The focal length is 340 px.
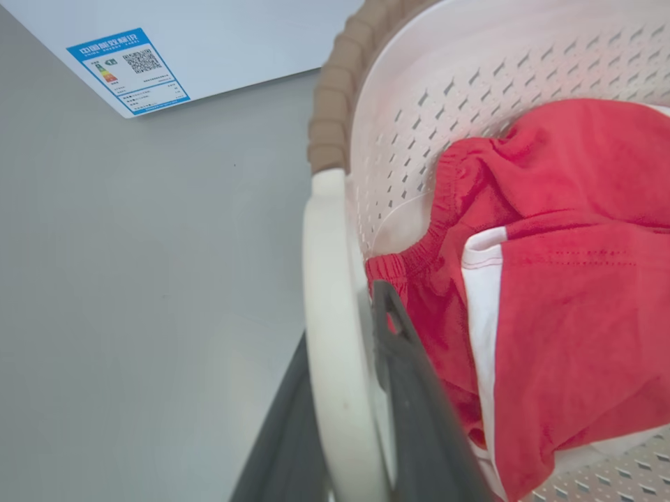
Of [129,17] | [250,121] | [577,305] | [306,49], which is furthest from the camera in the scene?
[250,121]

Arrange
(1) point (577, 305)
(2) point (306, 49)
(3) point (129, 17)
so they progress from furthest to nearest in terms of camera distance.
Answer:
(2) point (306, 49)
(3) point (129, 17)
(1) point (577, 305)

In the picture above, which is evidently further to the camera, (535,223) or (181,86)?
(181,86)

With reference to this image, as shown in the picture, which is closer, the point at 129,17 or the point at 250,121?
the point at 129,17

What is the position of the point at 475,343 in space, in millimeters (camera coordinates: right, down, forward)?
(67, 44, 158)

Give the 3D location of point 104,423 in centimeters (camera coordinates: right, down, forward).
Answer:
(-24.5, 18.4, 37.8)

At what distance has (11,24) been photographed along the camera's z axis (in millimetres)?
448

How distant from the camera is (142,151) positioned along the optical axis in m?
0.417

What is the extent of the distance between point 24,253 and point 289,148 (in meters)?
0.327

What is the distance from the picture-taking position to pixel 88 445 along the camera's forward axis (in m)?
0.376

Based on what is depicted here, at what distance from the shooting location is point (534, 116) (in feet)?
0.550

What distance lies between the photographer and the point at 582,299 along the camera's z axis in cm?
14.7

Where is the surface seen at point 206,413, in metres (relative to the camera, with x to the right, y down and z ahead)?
(-0.136, 0.173, 0.377)

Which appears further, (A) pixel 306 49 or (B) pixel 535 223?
(A) pixel 306 49

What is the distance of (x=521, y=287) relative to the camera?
0.154m

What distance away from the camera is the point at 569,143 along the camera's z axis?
16.4cm

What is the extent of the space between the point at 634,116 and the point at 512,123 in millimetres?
63

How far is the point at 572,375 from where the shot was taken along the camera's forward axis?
147 millimetres

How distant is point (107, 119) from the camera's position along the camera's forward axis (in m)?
0.422

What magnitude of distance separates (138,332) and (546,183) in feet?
1.353

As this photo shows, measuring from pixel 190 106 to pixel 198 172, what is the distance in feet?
0.280

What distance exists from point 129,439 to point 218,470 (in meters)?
0.100

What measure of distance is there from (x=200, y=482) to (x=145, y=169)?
35.2 centimetres
